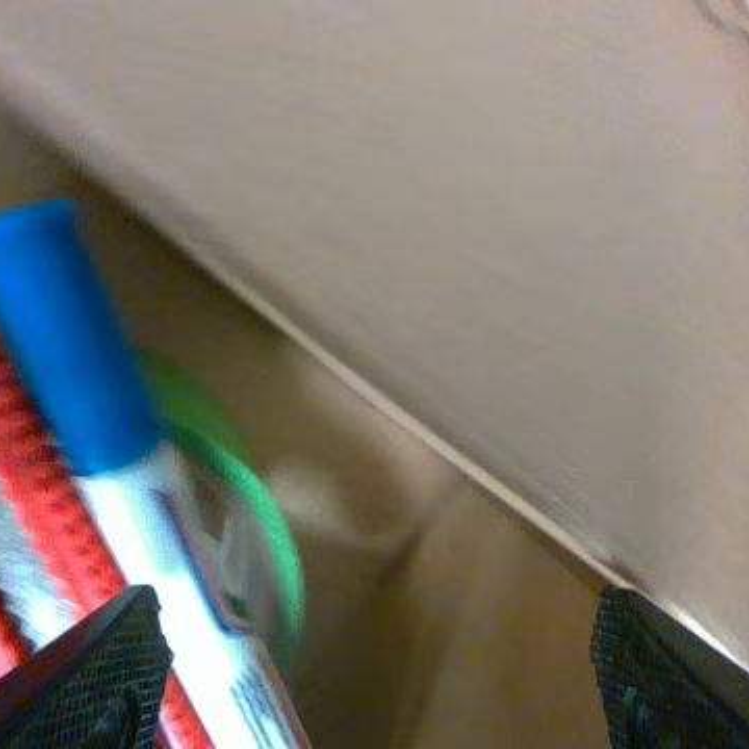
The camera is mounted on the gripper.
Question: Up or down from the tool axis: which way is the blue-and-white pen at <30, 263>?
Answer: up

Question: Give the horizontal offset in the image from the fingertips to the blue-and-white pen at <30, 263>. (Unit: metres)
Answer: left 0.049 metres

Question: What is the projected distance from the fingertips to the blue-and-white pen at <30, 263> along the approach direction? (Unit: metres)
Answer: 0.019 metres

